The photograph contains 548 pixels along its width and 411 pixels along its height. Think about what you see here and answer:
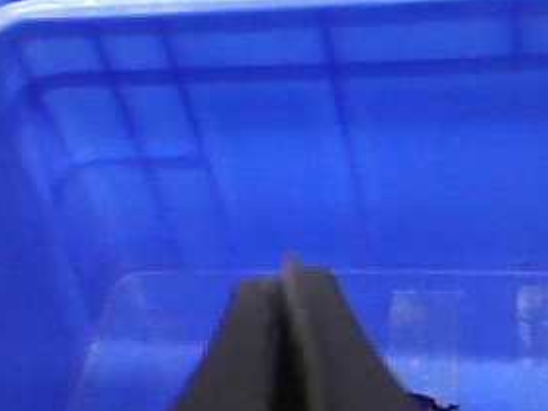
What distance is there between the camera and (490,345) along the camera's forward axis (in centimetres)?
41.9

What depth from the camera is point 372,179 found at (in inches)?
16.01

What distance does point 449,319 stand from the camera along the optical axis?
0.431 m

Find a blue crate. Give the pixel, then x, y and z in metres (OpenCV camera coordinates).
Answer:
(429,49), at (0.058, -0.057, 0.350)

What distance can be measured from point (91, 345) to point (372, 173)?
0.513ft

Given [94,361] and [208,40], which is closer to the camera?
[208,40]

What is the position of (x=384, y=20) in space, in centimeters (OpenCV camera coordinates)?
(4.0, -6.7, 34.4)

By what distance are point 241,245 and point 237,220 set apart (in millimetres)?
18

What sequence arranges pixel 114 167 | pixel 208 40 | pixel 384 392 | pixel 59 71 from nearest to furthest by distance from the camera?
1. pixel 384 392
2. pixel 208 40
3. pixel 59 71
4. pixel 114 167

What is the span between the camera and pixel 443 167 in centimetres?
39.5

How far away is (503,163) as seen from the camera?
1.272ft

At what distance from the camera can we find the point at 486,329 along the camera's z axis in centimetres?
42.4

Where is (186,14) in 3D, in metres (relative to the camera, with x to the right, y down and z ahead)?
(-0.033, -0.072, 0.358)

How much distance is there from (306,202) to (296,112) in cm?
5.3

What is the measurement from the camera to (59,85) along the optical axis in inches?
15.55

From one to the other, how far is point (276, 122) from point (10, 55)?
11.0 centimetres

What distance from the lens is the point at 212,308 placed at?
45.9 cm

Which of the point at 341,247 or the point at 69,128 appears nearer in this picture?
the point at 69,128
